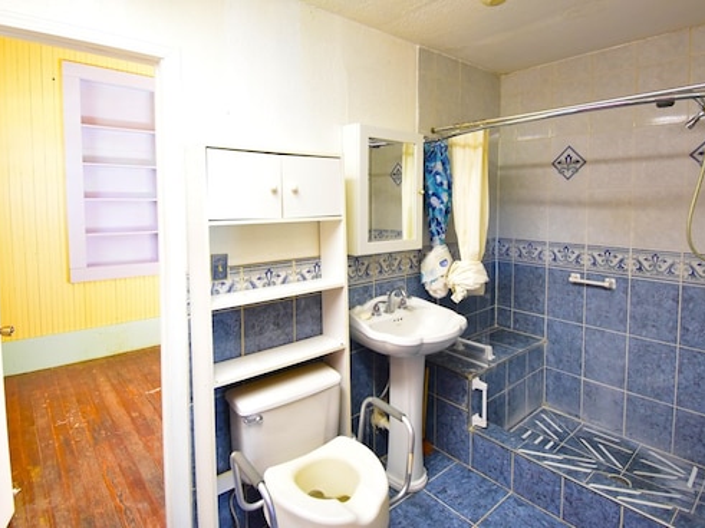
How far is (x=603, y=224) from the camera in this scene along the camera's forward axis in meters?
2.41

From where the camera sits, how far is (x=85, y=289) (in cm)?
379

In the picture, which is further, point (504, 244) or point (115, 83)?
point (115, 83)

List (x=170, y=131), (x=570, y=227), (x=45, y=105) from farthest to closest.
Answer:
(x=45, y=105) → (x=570, y=227) → (x=170, y=131)

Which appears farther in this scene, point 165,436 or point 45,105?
point 45,105

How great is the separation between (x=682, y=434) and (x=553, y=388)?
2.30 feet

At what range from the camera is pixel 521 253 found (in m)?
2.81

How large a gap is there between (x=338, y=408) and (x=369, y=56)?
1.70 metres

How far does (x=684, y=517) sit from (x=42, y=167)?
179 inches

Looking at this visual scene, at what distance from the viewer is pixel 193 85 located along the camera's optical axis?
1.64 meters

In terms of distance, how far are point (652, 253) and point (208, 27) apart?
2.39 meters

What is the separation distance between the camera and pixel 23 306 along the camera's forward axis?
3525mm

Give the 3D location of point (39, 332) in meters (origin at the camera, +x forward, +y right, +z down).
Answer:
(3.60, -2.49, 0.55)

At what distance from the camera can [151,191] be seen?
4031 mm

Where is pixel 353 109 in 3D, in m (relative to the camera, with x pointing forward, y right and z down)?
(2.11, 0.01, -0.76)

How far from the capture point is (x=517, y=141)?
2.80 meters

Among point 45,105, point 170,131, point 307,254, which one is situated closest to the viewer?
point 170,131

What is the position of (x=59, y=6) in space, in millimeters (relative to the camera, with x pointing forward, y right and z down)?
(1393, -904, -800)

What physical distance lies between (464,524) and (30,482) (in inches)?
86.5

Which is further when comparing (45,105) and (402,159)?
(45,105)

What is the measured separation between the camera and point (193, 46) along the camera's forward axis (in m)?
1.63

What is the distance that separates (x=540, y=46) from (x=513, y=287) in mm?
1477

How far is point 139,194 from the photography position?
3.98 m
